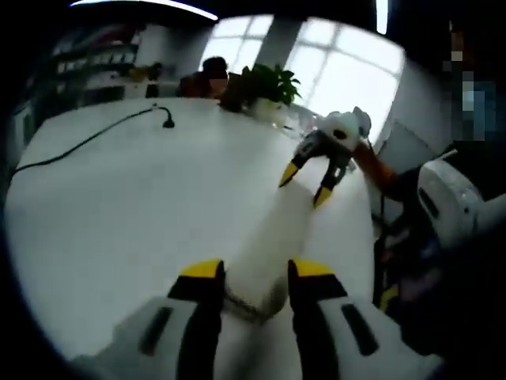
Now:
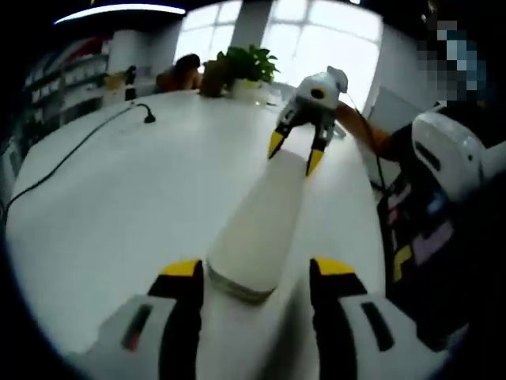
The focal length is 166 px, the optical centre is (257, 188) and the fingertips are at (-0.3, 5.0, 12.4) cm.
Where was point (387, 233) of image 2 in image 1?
[380, 270]
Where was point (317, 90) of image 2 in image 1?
[340, 131]
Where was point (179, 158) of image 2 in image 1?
[192, 172]
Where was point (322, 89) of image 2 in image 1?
[345, 131]
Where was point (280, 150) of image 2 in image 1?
[291, 180]
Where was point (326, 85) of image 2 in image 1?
[349, 127]
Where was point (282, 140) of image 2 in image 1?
[296, 171]
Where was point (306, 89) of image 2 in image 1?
[329, 128]
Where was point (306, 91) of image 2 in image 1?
[328, 130]
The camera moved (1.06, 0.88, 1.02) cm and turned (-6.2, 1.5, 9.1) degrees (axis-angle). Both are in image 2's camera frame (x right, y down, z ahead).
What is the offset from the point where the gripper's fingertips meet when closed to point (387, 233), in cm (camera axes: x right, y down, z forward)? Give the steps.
Match in image 1: (380, 270)
Lens distortion: too large to triangulate
Depth by eye ≈ 19.1 cm
Right of the camera ≈ 20.1 cm
Down from the camera ≈ 7.0 cm
Offset = (right, down, depth) - fingertips = (20.1, 7.0, 19.1) - (-0.3, 5.0, 12.4) = (20.4, 2.0, 6.7) cm
Between the fingers? no
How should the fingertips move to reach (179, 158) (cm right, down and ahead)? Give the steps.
Match in image 1: (192, 172)
Lens distortion: small
Corrected for the turn = (192, 172) rotated by (6.2, -1.5, -9.1) degrees = (183, 165)
Disparity in y = 165 - 158 = 7 px, too small to triangulate
Depth by eye ≈ 25.6 cm
Right of the camera ≈ -13.4 cm
Down from the camera ≈ -5.0 cm
Offset = (right, down, depth) - fingertips = (-13.4, -5.0, 25.6) - (-0.3, 5.0, 12.4) = (-13.1, -10.0, 13.2) cm
Between the fingers? no
